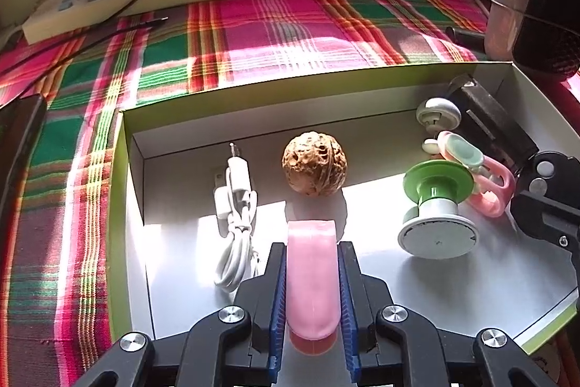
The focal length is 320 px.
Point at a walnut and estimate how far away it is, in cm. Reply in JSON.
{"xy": [312, 159], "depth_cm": 13.5}
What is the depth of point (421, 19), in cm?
29.4
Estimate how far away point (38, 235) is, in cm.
12.3
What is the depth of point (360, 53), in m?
0.234
